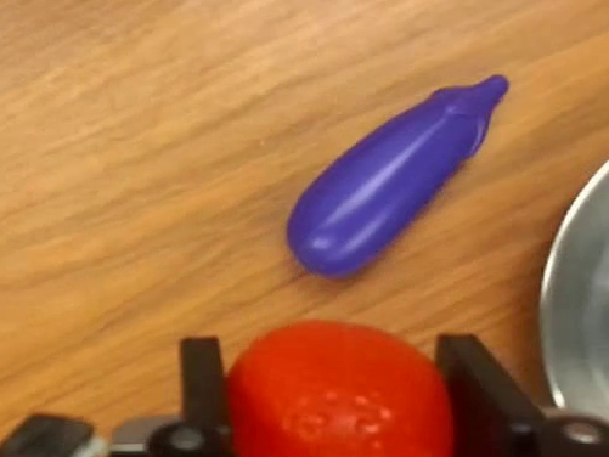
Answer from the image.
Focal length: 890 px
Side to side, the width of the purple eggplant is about 29 millimetres.
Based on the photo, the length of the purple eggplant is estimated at 88 millimetres.
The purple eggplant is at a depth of 285 millimetres.
